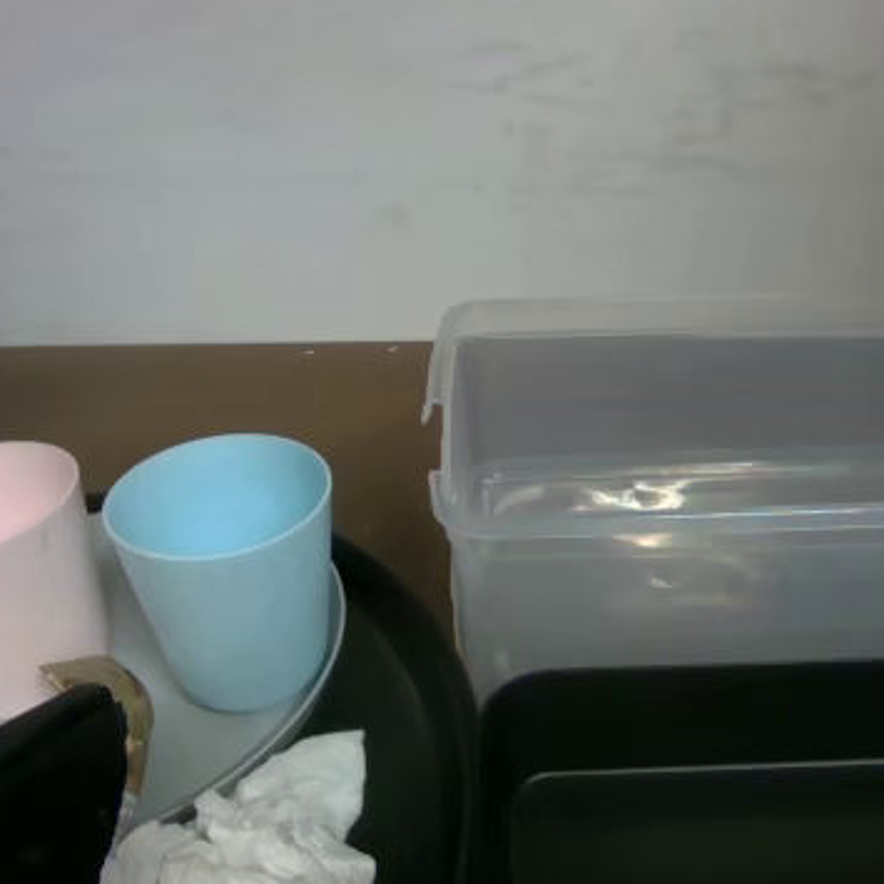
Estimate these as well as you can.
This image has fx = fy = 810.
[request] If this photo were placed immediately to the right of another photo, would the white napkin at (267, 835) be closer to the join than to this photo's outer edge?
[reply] Yes.
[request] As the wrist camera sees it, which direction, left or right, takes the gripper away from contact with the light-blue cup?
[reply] Right.
